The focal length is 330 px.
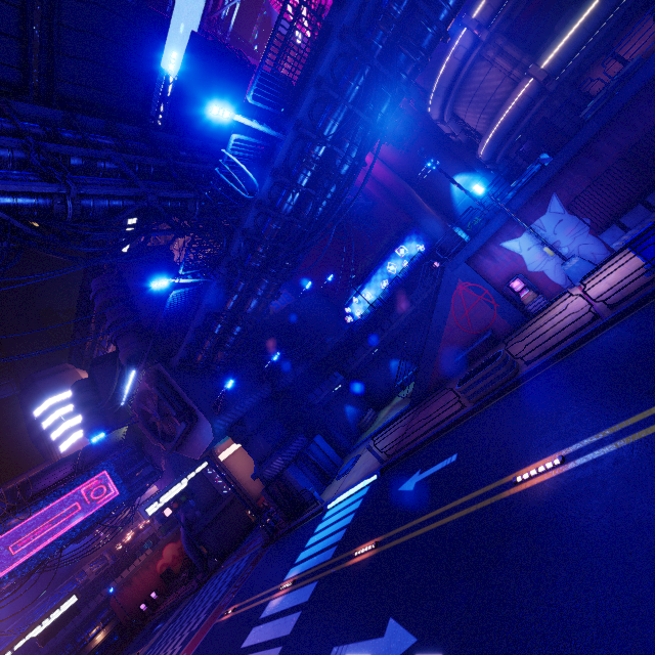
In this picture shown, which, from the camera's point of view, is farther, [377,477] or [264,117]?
[264,117]

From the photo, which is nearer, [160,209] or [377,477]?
[160,209]

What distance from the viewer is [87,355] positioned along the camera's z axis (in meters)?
68.1

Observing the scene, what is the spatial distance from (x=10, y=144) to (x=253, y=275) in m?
9.55

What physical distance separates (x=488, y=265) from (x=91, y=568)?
5864cm

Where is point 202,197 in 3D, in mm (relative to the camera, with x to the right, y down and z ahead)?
(-5398, -5619, 14102)

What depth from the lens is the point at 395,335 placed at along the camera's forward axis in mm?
26875

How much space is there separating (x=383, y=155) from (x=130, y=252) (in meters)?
32.0

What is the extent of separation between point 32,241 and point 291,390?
68.3ft

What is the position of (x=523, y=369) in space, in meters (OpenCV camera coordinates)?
(6.91, 1.50, 11.55)

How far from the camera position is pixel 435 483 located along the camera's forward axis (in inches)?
408

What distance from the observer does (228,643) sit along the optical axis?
1338 cm

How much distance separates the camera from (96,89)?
13.0 meters

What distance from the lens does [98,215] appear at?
1150 cm

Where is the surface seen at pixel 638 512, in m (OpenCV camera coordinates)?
(4.49, 2.67, 4.73)

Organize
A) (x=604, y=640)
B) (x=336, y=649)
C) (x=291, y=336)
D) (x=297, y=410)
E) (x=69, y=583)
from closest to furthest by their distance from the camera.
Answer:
(x=604, y=640)
(x=336, y=649)
(x=297, y=410)
(x=291, y=336)
(x=69, y=583)

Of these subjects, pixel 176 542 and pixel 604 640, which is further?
pixel 176 542

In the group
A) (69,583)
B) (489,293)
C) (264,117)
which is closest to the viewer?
(489,293)

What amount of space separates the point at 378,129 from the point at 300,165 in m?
3.39

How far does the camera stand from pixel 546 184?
14555 millimetres

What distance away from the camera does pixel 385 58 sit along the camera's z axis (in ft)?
39.0

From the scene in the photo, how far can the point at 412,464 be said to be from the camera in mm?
13250

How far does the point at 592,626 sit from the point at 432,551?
4.09m
